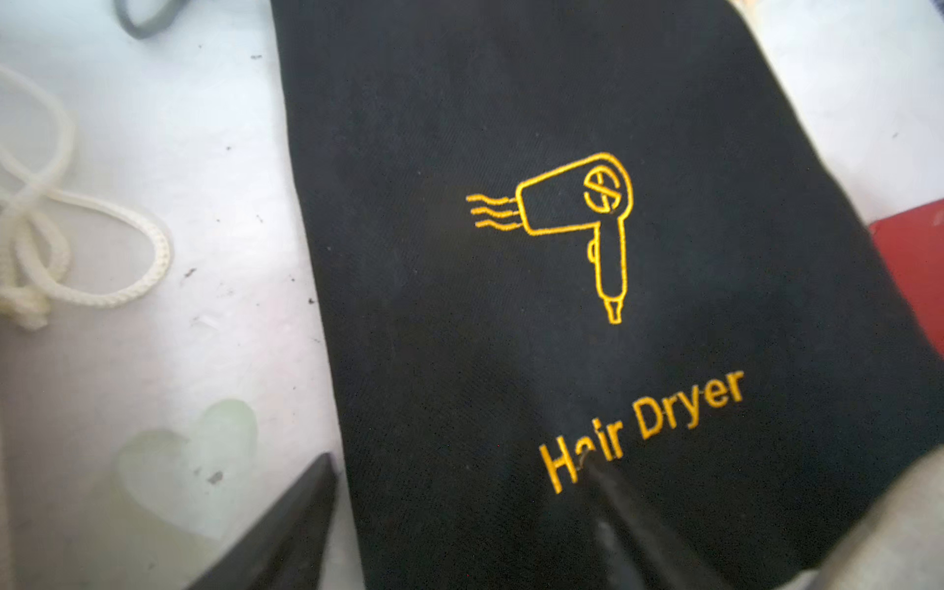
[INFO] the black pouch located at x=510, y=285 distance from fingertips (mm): 59
